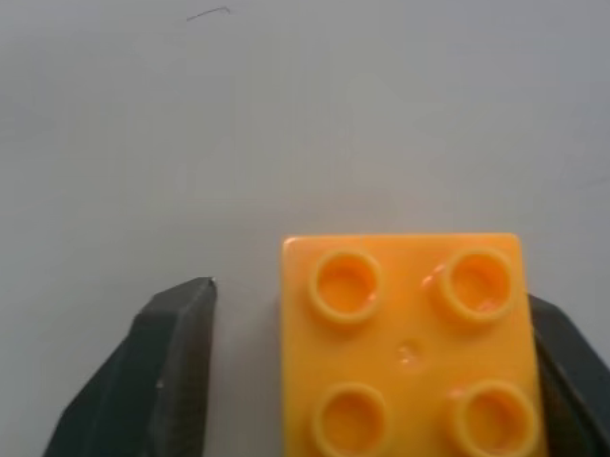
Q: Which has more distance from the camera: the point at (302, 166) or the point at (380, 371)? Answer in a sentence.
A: For the point at (380, 371) versus the point at (302, 166), the deeper object is the point at (302, 166).
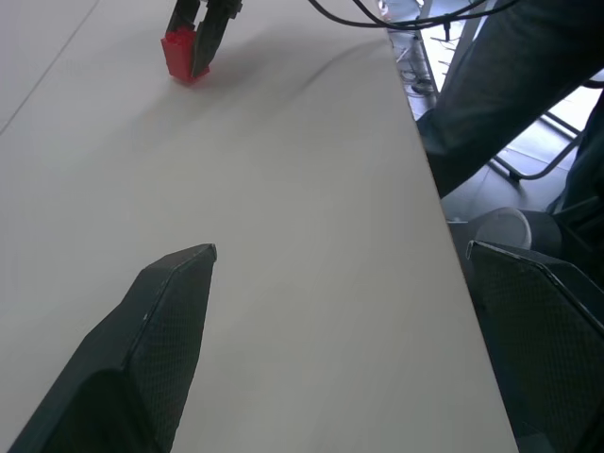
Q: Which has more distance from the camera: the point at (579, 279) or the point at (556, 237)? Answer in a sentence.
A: For the point at (556, 237) versus the point at (579, 279), the deeper object is the point at (556, 237).
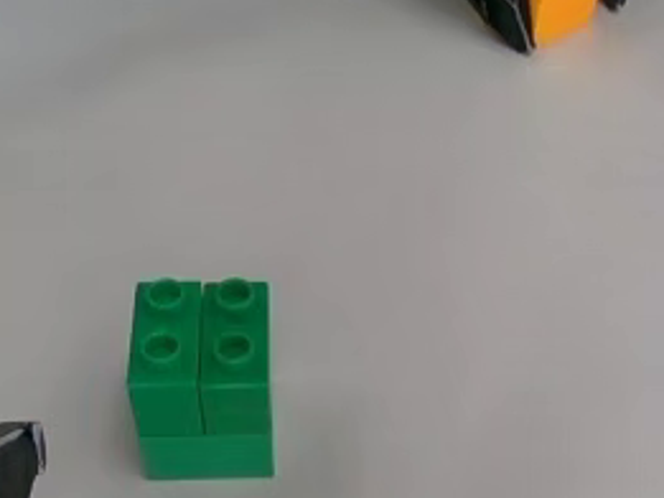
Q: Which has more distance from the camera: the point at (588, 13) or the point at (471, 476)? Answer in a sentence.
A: For the point at (471, 476) versus the point at (588, 13), the deeper object is the point at (588, 13).
